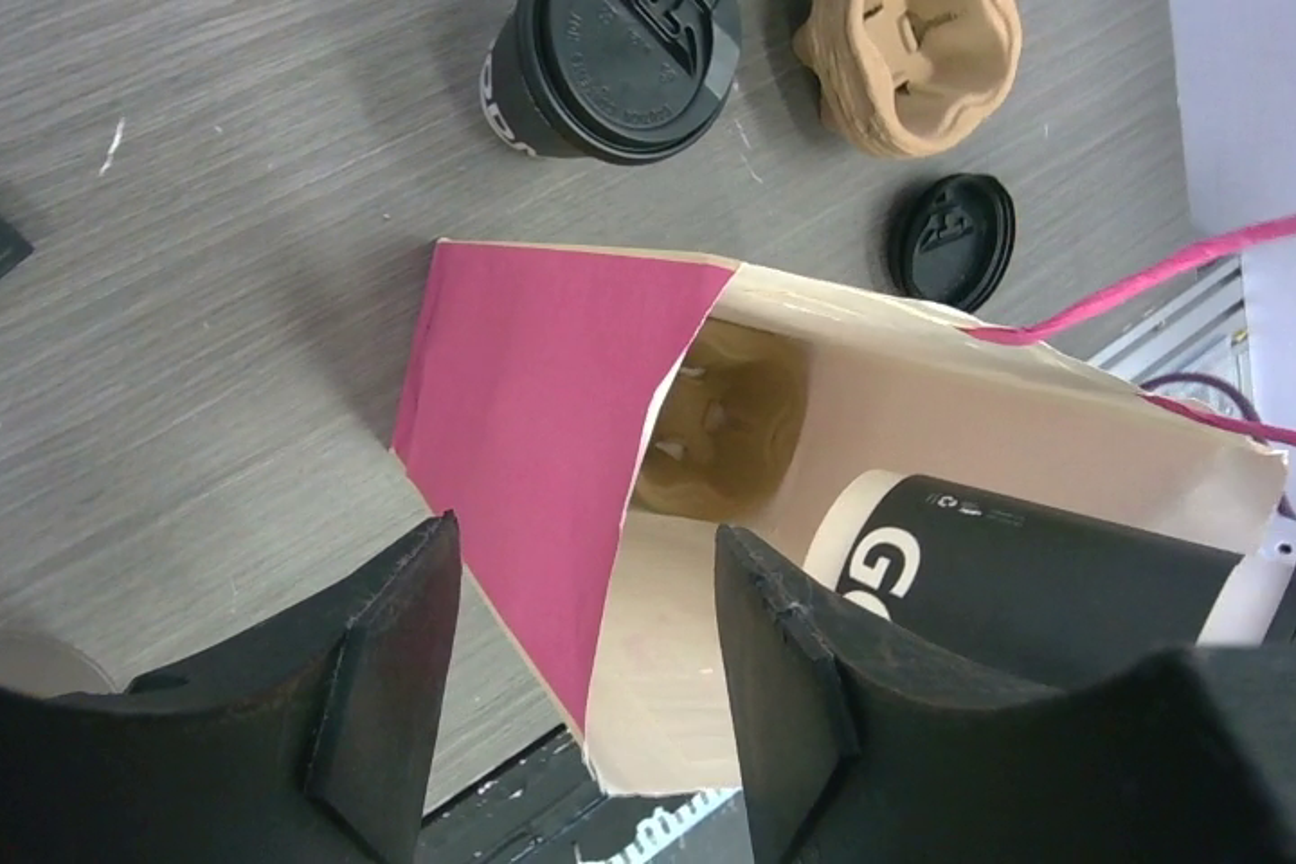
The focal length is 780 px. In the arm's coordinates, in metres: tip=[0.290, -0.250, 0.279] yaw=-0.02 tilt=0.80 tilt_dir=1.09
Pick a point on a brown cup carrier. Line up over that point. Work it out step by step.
Brown cup carrier: at (913, 58)
Going straight down, the gripper lands at: (370, 388)
Offset right in the image ≈ 0.298 m
Offset up in the image ≈ 0.179 m
Image right, in the arm's axes = (cos(yaw), sin(yaw)) = (cos(-0.02), sin(-0.02)) = (1.000, -0.020)
Image up, in the arm's axes = (-sin(yaw), cos(yaw)) = (0.020, 1.000)
Move = offset right × image right + offset up × image up = 0.298 × (1.000, -0.020) + 0.179 × (0.020, 1.000) = (0.302, 0.173) m
Goal = tip + move = (0.290, -0.250) + (0.302, 0.173) = (0.592, -0.077) m
Distance to move = √(0.302² + 0.173²) = 0.348 m
Lined up already (within 0.02 m)? 0.348 ≥ 0.02, so no
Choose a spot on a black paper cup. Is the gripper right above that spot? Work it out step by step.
Black paper cup: at (605, 71)
Going straight down, the gripper lands at: (370, 388)
Offset right in the image ≈ 0.071 m
Offset up in the image ≈ 0.125 m
Image right, in the arm's axes = (cos(yaw), sin(yaw)) = (cos(-0.02), sin(-0.02)) = (1.000, -0.020)
Image up, in the arm's axes = (-sin(yaw), cos(yaw)) = (0.020, 1.000)
Move = offset right × image right + offset up × image up = 0.071 × (1.000, -0.020) + 0.125 × (0.020, 1.000) = (0.073, 0.124) m
Goal = tip + move = (0.290, -0.250) + (0.073, 0.124) = (0.363, -0.126) m
Distance to move = √(0.073² + 0.124²) = 0.144 m
Lined up (within 0.02 m)? 0.144 ≥ 0.02, so no
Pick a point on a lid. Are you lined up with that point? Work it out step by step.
Lid: at (954, 225)
Going straight down, the gripper lands at: (370, 388)
Offset right in the image ≈ 0.362 m
Offset up in the image ≈ 0.091 m
Image right, in the arm's axes = (cos(yaw), sin(yaw)) = (cos(-0.02), sin(-0.02)) = (1.000, -0.020)
Image up, in the arm's axes = (-sin(yaw), cos(yaw)) = (0.020, 1.000)
Move = offset right × image right + offset up × image up = 0.362 × (1.000, -0.020) + 0.091 × (0.020, 1.000) = (0.364, 0.084) m
Goal = tip + move = (0.290, -0.250) + (0.364, 0.084) = (0.654, -0.166) m
Distance to move = √(0.364² + 0.084²) = 0.374 m
Lined up (within 0.02 m)? 0.374 ≥ 0.02, so no
